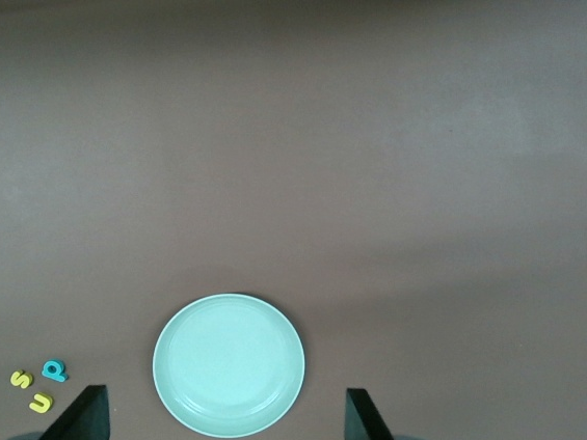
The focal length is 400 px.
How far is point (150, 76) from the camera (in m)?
0.50
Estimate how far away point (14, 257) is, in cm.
52.1
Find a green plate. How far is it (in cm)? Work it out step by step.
Pixel: (229, 363)
Edges: (153, 366), (304, 366)
Size in the image = 304 - 153 = 151 px
Actual size ≈ 19.8 cm
Depth = focal length * actual size / size in the image = 400 * 19.8 / 151 = 52.5 cm
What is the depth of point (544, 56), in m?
0.51
